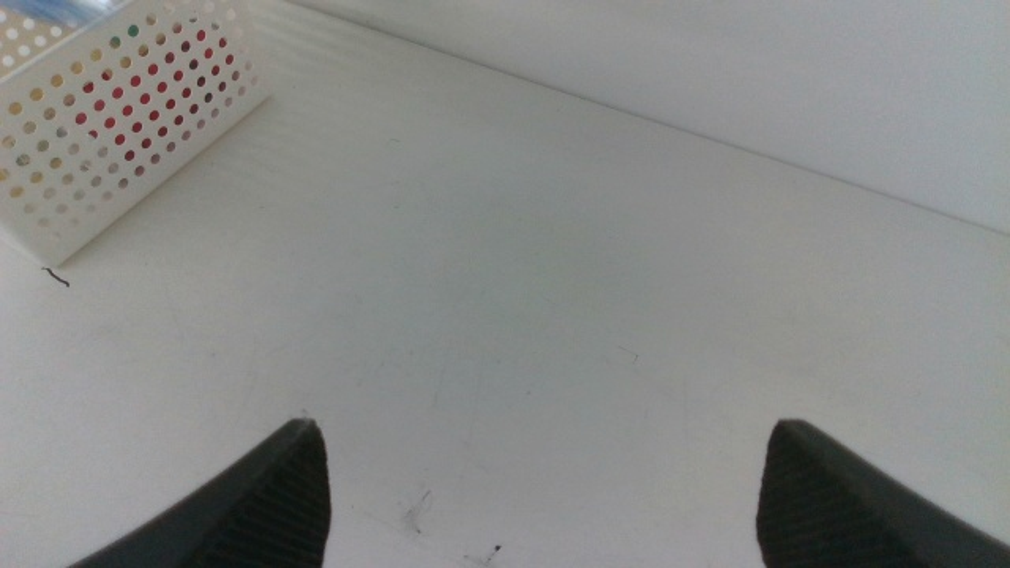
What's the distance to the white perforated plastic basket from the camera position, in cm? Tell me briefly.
Somewhere near 48.9 cm.

